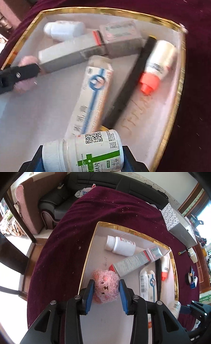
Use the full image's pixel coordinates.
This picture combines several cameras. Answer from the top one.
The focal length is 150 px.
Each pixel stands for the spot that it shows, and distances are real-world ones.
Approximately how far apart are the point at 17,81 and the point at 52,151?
0.312 ft

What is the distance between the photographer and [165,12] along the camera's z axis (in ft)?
0.733

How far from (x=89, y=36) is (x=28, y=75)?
0.301 feet

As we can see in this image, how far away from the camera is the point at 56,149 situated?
0.090 metres

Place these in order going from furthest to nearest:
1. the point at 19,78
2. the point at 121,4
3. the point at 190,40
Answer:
the point at 121,4 > the point at 190,40 > the point at 19,78

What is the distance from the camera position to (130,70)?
183 millimetres

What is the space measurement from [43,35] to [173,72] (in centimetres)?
21.5

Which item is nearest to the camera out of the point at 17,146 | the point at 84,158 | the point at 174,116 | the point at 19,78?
the point at 84,158

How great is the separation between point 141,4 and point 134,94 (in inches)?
7.10

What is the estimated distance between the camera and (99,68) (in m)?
0.173

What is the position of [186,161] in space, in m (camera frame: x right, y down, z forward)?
(0.096, 0.079, 0.133)

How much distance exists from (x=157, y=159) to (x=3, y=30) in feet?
2.386

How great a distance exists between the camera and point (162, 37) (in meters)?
0.181

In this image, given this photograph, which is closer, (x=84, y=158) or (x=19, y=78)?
(x=84, y=158)

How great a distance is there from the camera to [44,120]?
0.576 ft

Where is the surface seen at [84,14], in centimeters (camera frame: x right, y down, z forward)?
(-2.9, -11.2, 20.8)

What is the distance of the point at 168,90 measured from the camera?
16.3 cm

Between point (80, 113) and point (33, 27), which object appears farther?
point (33, 27)

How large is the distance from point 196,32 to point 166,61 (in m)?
0.112

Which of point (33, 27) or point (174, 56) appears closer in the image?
point (174, 56)

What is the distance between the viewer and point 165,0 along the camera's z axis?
0.779ft

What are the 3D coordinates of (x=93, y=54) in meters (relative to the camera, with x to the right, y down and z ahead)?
(-0.014, -0.041, 0.185)

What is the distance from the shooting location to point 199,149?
13.5 cm
